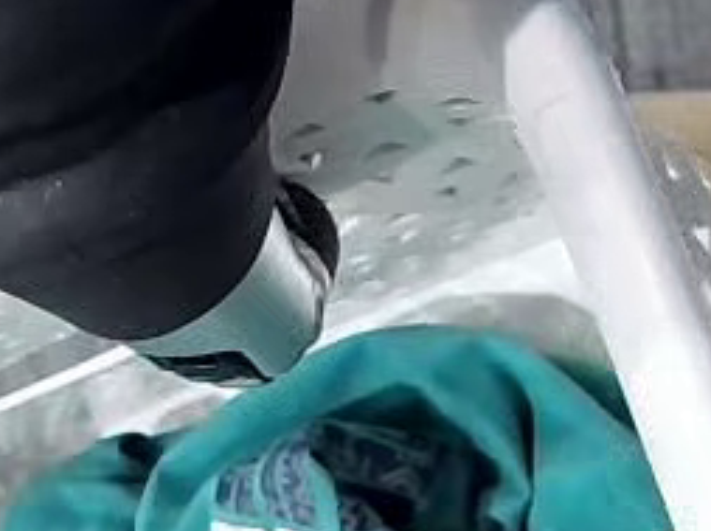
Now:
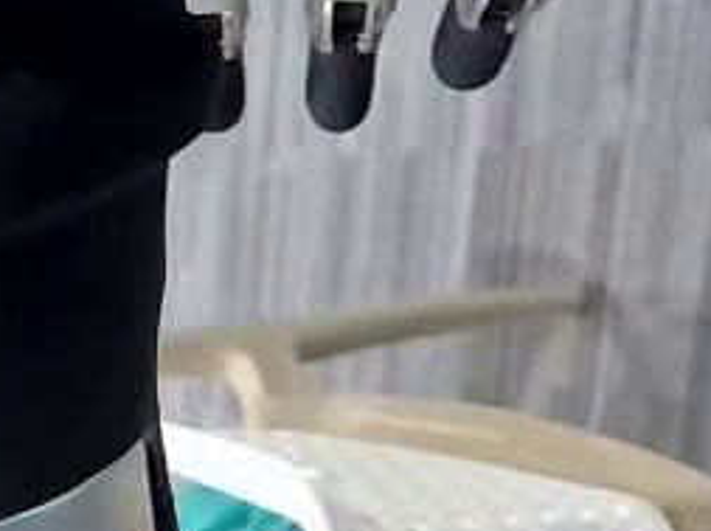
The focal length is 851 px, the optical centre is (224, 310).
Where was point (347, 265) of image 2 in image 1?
hidden
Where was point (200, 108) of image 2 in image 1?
on the gripper
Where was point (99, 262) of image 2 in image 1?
on the gripper
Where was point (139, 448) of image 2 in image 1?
on the gripper
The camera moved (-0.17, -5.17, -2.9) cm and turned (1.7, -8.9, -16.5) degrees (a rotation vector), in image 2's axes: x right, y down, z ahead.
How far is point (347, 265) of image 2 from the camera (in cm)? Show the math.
Same point in image 1: hidden, so can't triangulate
Estimated depth ~ 106.7 cm
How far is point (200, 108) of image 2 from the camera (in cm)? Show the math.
Same point in image 1: it moves with the camera, so can't triangulate
Estimated depth ~ 6.9 cm
